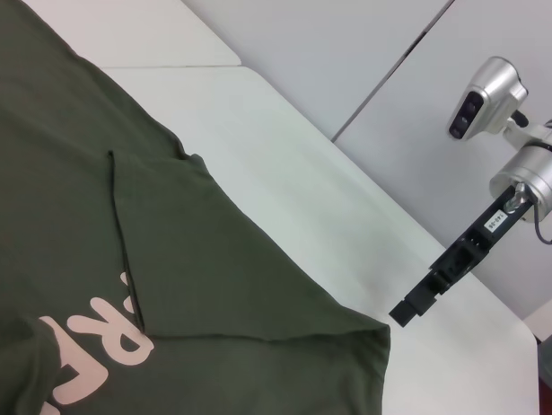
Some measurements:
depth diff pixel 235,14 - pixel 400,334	30.9 centimetres
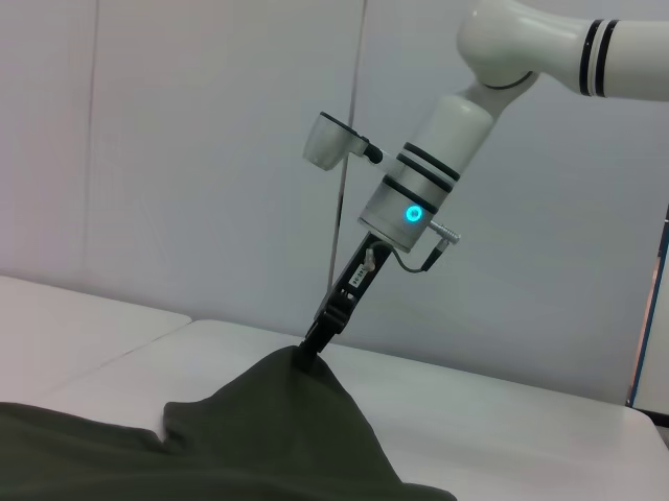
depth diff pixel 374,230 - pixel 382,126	-28.1 centimetres
